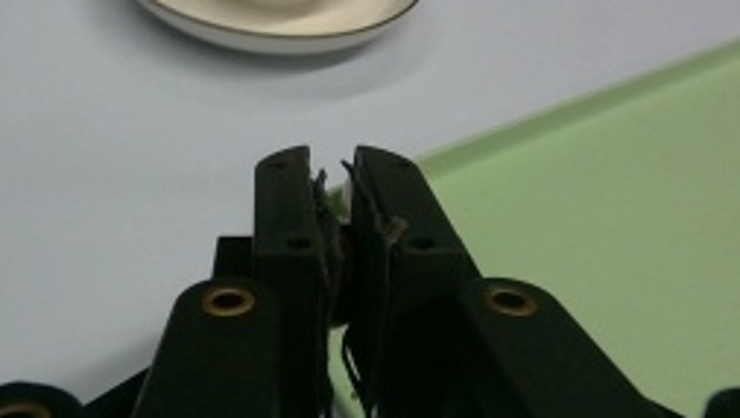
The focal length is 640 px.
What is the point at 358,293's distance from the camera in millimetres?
95

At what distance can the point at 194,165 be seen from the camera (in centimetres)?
27.1

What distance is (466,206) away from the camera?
0.938 ft

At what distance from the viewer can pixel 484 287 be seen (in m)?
0.078

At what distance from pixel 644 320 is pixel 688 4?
0.282m

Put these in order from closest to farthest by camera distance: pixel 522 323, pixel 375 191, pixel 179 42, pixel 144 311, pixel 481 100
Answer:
pixel 522 323, pixel 375 191, pixel 144 311, pixel 179 42, pixel 481 100

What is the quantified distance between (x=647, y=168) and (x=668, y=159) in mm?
16

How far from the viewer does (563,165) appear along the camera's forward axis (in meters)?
0.318

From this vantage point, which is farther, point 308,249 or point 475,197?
point 475,197

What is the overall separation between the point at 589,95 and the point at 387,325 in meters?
0.290

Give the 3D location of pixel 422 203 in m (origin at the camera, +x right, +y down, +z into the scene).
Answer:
(0.007, -0.001, 0.093)

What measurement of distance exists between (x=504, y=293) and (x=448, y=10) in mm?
341

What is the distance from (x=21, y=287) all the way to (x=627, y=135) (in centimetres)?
29.4

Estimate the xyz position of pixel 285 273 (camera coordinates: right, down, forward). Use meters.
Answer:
(-0.011, 0.008, 0.080)

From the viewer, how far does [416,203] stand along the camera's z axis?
92 mm

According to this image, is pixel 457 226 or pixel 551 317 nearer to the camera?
pixel 551 317

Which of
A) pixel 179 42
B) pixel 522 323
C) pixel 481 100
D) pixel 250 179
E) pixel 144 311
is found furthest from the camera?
pixel 481 100

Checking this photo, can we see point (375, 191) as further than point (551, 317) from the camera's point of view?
Yes

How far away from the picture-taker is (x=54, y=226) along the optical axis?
0.771 ft

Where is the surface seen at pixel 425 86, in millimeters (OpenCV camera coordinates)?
(28, -65, 341)

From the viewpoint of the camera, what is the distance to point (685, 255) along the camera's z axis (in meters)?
0.301

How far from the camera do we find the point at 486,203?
0.951 feet

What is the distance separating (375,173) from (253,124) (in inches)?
8.07
